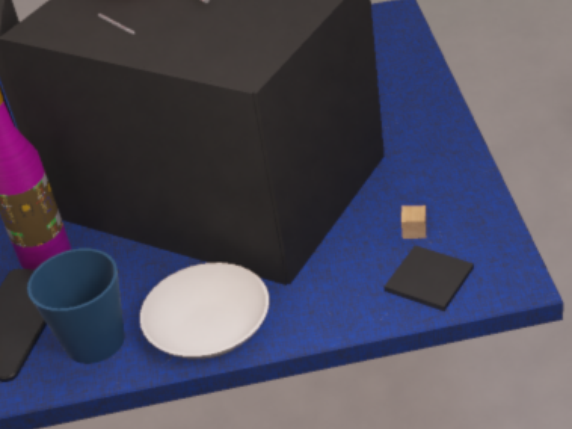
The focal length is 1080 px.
Looking at this photo, what's the depth of the block seen at [414, 222]? -> About 1.200 m
Distance from the block seen at [414, 222] to the bowl seen at [204, 310]? -> About 0.251 m
How much distance separates the camera from the bowl seen at [204, 310]? -> About 1.167 m
What's the camera's distance to the point at [24, 337]? -> About 1.166 m
